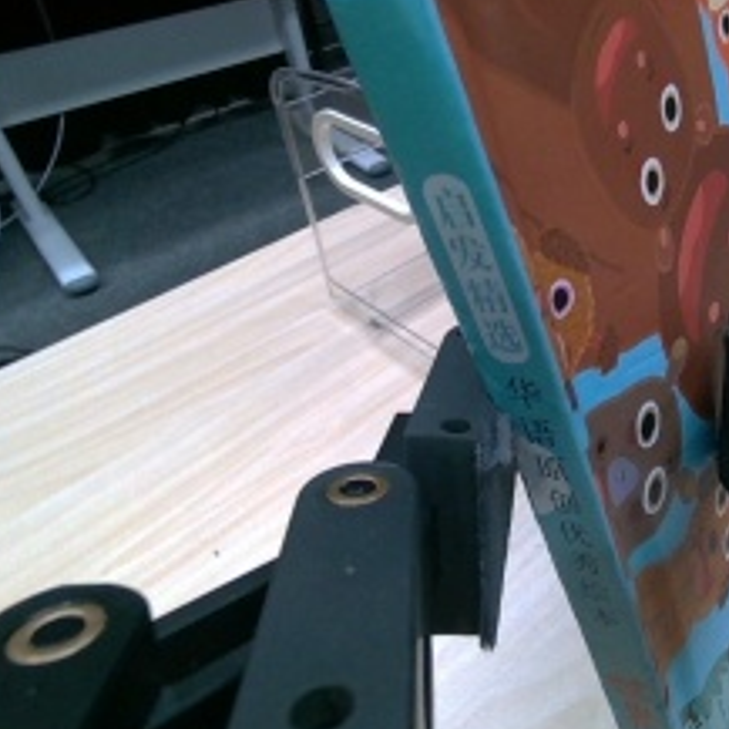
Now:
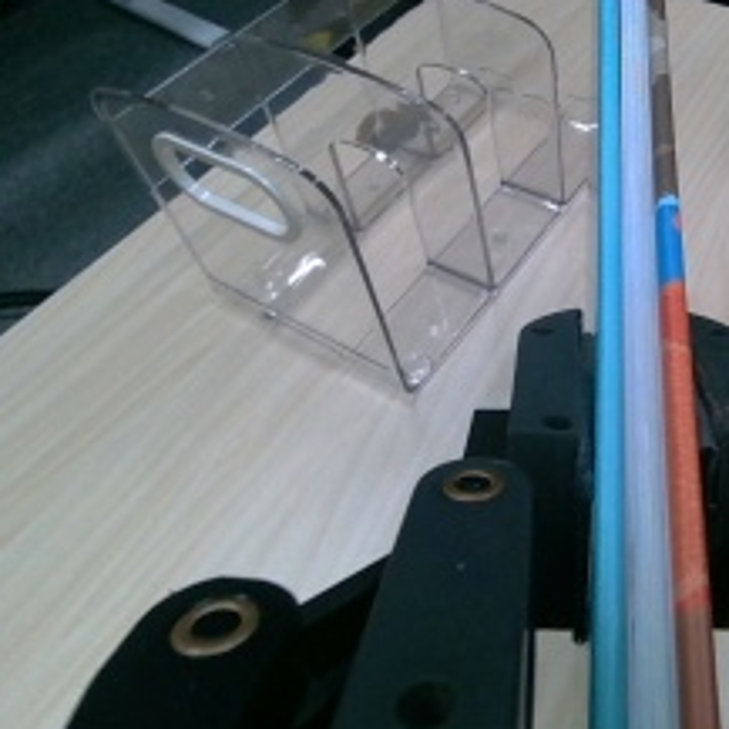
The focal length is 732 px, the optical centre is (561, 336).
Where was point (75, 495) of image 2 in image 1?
[154, 448]
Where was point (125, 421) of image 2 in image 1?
[219, 393]
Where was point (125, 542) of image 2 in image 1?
[187, 498]
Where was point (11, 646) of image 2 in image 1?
[52, 573]
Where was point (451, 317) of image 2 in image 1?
hidden
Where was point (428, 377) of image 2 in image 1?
hidden
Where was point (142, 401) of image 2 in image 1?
[240, 378]
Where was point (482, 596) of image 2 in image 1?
on the gripper
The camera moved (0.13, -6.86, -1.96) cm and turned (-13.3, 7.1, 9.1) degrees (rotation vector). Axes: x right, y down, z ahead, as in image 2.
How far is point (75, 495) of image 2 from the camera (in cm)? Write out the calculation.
In image 1: (154, 448)
Lens distortion: small
Without the rotation = (154, 448) rotated by (13.3, -7.1, -9.1) degrees = (47, 354)
Shift in y = 354 − 495 = -141 px
Pixels from centre = 354 − 336 = 18 px
Depth = (focal length × move down − pixels from centre × move ahead) ÷ shift = (732 × (-6.86) − 18 × (-1.96)) ÷ (-141) = (-5021.52 − (-35.28)) ÷ (-141) = -4986.24 ÷ (-141) = 35.4 cm
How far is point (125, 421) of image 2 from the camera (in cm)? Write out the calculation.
In image 1: (219, 393)
Lens distortion: small
Without the rotation = (219, 393) rotated by (13.3, -7.1, -9.1) degrees = (102, 286)
Shift in y = 286 − 421 = -135 px
Pixels from centre = 286 − 336 = -50 px
Depth = (focal length × move down − pixels from centre × move ahead) ÷ shift = (732 × (-6.86) − (-50) × (-1.96)) ÷ (-135) = (-5021.52 − 98) ÷ (-135) = -5119.52 ÷ (-135) = 37.9 cm
